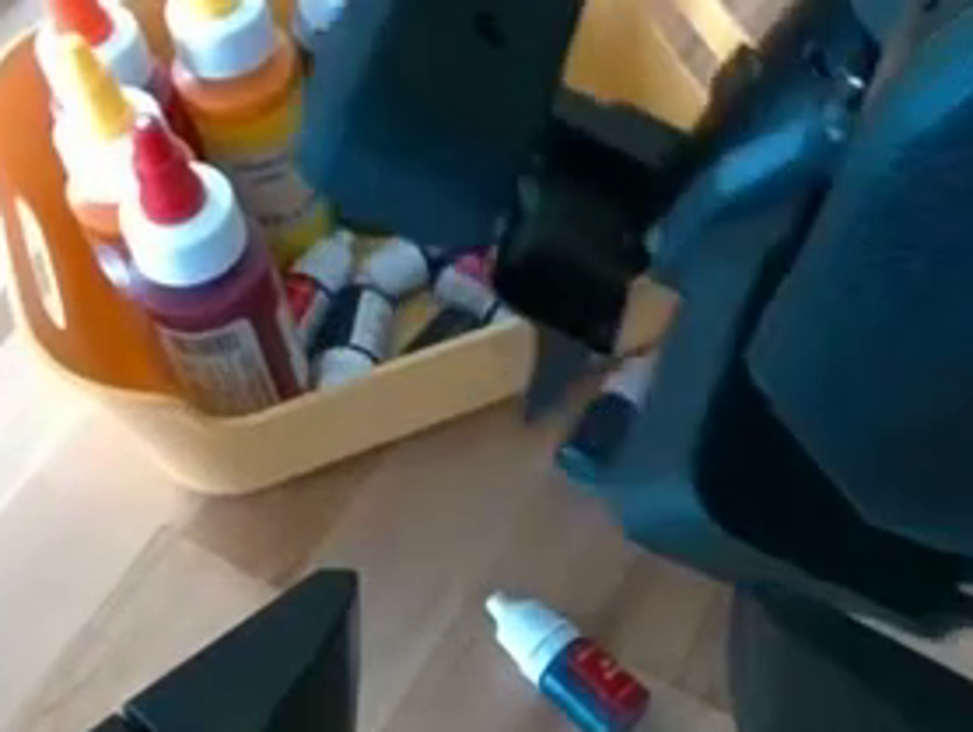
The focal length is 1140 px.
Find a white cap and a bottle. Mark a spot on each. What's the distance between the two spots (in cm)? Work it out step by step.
White cap: at (537, 632), depth ≈ 29.4 cm
Bottle: at (232, 47), depth ≈ 30.4 cm
Offset in the image plane ≈ 17.5 cm
Depth offset = 30.4 - 29.4 = 1.0 cm
Straight-line distance = √(offset in the image plane² + depth offset²) = √(17.5² + 1.0²) = 17.5 cm
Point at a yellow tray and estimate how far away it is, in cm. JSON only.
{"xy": [659, 29], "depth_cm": 33.8}
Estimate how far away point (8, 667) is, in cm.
31.7
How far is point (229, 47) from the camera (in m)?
0.303
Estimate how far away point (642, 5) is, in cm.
34.3
